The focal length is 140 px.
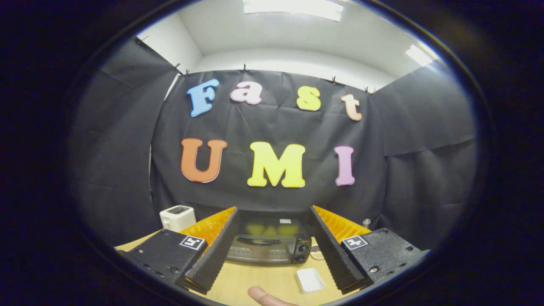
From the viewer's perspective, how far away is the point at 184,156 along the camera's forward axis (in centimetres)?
73.8

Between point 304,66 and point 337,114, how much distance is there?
62.8 centimetres

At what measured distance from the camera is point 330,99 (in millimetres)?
970

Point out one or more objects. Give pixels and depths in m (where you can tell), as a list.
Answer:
- table (255, 280)
- small white dish (310, 280)
- white pop-up toaster (177, 217): 0.442 m
- toaster oven (267, 248)

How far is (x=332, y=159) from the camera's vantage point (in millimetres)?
858

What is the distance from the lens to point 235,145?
31.82 inches

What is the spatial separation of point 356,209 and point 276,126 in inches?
35.38

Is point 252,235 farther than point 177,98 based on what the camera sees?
No

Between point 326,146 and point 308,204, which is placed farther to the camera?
point 326,146

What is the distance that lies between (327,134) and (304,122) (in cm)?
18.7

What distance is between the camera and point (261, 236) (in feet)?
1.29

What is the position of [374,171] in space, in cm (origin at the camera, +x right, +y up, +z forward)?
(77.2, -14.4, 85.9)

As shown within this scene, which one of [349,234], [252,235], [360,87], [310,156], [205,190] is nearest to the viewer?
[349,234]

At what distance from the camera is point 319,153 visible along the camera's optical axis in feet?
2.83

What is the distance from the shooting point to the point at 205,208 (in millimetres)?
692

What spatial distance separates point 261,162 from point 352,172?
633 millimetres

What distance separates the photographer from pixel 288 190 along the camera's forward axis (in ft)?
2.58

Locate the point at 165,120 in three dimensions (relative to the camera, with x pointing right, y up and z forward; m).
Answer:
(-0.824, 0.301, 0.740)
